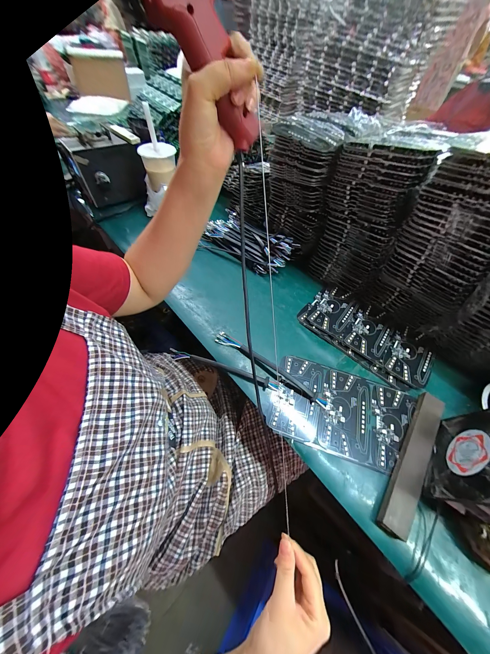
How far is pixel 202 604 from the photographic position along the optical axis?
70.5 cm

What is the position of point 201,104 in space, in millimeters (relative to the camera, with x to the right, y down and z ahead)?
(-37, -190, 188)

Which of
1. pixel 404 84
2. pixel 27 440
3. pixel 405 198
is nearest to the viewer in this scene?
pixel 27 440

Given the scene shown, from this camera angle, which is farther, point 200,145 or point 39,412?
point 200,145

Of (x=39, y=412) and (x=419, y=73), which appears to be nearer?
(x=39, y=412)

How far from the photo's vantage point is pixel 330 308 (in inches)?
18.22

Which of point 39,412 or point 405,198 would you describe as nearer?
point 39,412

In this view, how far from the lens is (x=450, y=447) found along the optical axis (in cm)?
29.8

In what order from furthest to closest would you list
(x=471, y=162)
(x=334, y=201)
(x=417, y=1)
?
(x=417, y=1) → (x=334, y=201) → (x=471, y=162)

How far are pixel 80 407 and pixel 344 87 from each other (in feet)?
3.090

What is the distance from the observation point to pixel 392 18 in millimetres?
509

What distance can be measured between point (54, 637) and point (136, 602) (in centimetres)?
92.0

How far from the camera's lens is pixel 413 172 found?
1.088 feet

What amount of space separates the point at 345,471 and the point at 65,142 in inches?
33.62

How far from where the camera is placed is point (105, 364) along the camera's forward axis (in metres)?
0.222

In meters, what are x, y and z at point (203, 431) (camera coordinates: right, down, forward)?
(-0.072, 0.178, 0.376)

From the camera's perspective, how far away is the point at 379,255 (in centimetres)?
42.1

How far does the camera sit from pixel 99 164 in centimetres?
53.3

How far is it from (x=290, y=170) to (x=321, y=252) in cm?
17.3

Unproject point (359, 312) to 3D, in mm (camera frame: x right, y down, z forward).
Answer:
(240, -31, 464)

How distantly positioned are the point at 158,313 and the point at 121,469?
38.14 inches

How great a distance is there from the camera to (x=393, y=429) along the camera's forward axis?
1.120ft

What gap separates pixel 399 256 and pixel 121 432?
0.502m
